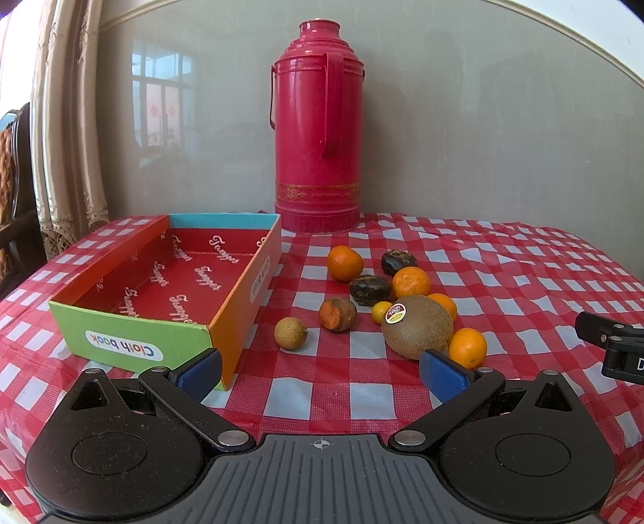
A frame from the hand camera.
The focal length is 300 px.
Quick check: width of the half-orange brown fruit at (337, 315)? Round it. 3 cm
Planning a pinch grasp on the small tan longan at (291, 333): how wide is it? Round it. 3 cm
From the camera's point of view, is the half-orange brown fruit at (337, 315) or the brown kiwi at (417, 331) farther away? the half-orange brown fruit
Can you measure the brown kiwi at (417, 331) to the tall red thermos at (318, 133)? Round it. 33 cm
